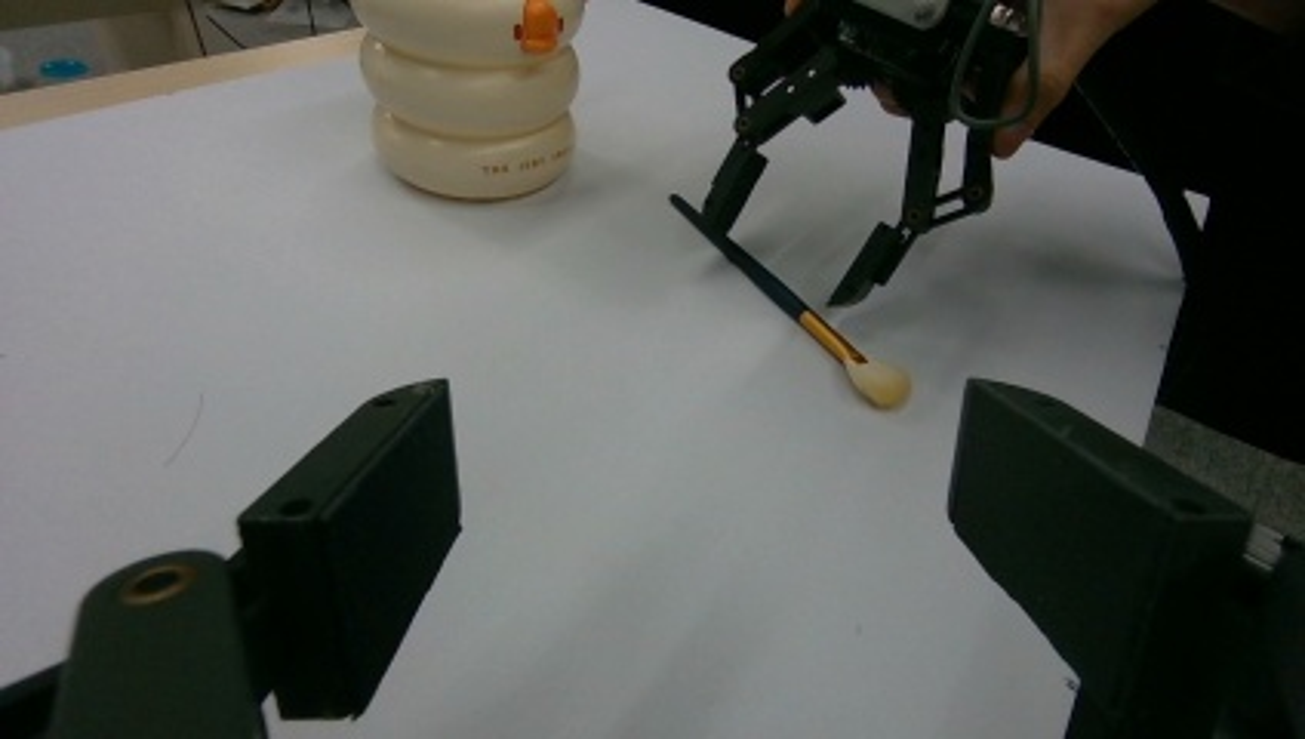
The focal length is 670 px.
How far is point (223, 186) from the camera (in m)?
0.317
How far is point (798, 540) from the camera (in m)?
0.214
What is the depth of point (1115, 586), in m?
0.071
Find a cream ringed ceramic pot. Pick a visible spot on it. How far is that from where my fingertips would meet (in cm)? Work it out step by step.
Where the fingertips would meet: pixel (709, 414), depth ≈ 11.4 cm
Cream ringed ceramic pot: pixel (469, 93), depth ≈ 28.9 cm
Ahead = object depth − fingertip depth = 28.9 − 11.4 = 17.5 cm
Right of the fingertips ≈ -8.9 cm
Down from the fingertips ≈ -12.7 cm
Straight-line distance = √(ahead² + right² + down²) = √(17.5² + (-8.9)² + (-12.7)²) = 23.4 cm
